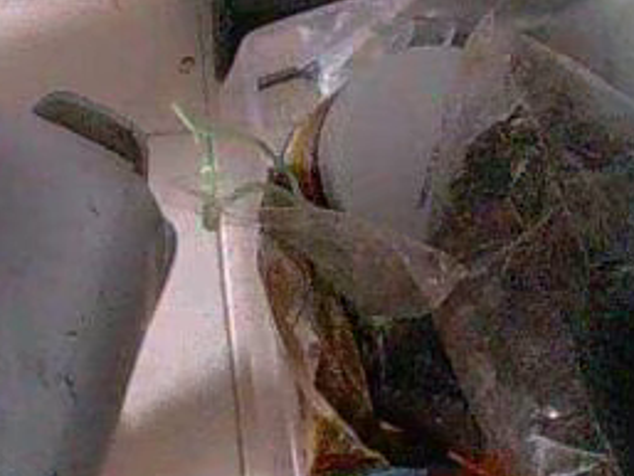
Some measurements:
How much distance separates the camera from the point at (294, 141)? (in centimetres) 49.3 cm
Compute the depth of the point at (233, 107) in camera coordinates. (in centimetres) 51.6 cm
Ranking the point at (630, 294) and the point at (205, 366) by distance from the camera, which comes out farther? the point at (205, 366)
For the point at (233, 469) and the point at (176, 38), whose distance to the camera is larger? the point at (233, 469)
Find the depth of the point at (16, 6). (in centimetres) 48.8 cm
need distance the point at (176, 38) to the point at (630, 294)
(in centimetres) 43.3 cm
